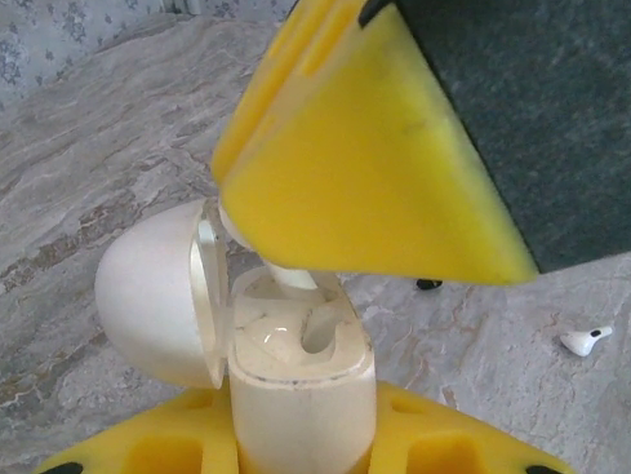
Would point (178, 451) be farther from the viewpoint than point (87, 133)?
no
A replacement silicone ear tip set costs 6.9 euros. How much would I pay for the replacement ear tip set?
6.9 euros
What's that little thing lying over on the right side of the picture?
A white wireless earbud
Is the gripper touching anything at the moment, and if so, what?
A white earbud case
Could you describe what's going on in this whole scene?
A yellow gripper is at an open white earbud case, with a large yellow and dark grey piece filling the upper right of the view. A white earbud lies on the grey marbled surface to the right, and a floral pattern shows at the top left.
